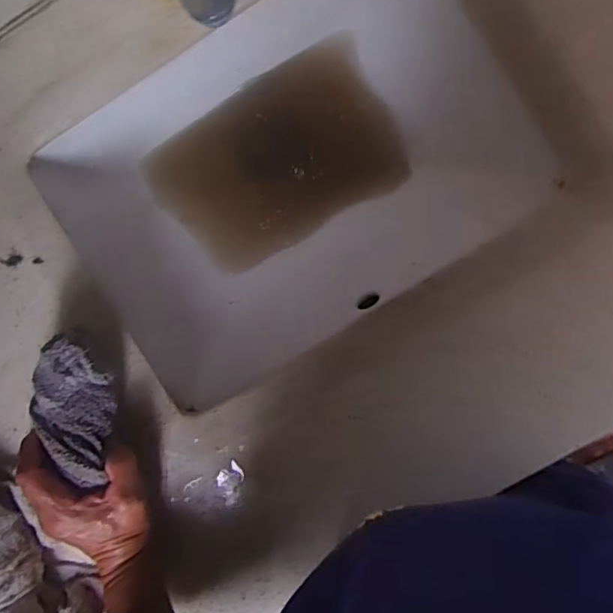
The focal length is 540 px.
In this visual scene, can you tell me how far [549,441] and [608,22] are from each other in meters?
0.35

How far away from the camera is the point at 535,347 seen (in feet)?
1.60

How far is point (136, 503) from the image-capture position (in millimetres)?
442

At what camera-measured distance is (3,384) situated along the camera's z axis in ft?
1.55

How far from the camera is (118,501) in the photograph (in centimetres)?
43.2

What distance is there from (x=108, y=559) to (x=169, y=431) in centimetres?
11.0

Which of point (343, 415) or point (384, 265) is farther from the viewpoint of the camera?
point (384, 265)

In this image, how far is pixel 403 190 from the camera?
594 mm

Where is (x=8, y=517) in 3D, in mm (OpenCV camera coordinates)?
(-257, 180, 458)

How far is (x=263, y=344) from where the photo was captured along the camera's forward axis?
57.1cm

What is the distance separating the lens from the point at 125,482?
43.5 centimetres

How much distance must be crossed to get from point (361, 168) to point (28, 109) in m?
0.34

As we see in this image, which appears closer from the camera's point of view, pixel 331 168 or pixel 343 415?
pixel 343 415

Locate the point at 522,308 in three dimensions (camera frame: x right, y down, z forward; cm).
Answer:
(18.3, 0.0, 48.6)

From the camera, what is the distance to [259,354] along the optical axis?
1.857 feet

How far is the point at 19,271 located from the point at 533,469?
0.48m

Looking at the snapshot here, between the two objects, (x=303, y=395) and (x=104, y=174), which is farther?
(x=104, y=174)

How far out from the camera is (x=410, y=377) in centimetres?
49.0

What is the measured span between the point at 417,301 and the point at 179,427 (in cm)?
24.1

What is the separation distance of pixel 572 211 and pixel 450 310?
0.426 feet

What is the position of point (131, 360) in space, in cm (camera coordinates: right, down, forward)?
(-16.0, 4.8, 48.4)
